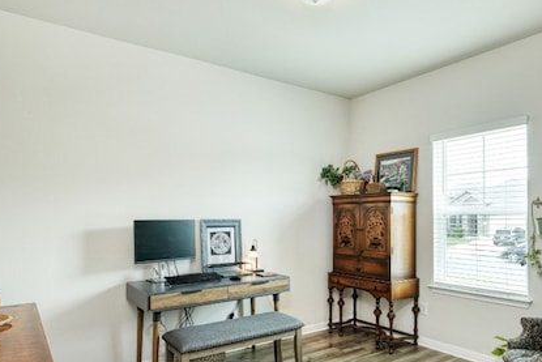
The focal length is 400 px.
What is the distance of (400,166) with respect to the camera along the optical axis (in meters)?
4.11

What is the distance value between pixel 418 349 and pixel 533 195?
175 cm

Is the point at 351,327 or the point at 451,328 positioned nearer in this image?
the point at 451,328

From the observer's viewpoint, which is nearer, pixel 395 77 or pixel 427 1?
pixel 427 1

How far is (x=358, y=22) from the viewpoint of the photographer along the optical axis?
9.79 ft

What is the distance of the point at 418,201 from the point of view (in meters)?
3.91

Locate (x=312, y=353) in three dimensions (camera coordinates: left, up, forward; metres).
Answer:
(-0.39, -1.61, 3.63)

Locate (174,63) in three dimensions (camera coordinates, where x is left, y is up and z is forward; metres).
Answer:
(0.82, 1.01, 3.72)

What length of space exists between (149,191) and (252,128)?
119 centimetres

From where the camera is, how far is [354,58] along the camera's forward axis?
3627 millimetres

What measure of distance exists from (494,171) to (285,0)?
2.18 metres

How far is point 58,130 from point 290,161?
6.91 feet

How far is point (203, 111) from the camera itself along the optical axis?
12.6ft

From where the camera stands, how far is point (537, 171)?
2964 mm

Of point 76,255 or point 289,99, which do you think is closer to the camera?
point 76,255

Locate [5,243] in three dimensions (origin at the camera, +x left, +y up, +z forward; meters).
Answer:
(1.81, -0.45, 2.98)

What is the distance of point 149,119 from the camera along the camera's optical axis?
357 centimetres

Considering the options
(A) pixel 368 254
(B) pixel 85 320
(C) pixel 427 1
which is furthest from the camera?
(A) pixel 368 254

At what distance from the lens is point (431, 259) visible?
3721mm

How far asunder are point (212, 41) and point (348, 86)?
1.65 m

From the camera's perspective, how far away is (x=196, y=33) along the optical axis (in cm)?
328

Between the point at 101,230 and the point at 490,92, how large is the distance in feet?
11.1

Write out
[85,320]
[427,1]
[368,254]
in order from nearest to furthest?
[427,1]
[85,320]
[368,254]
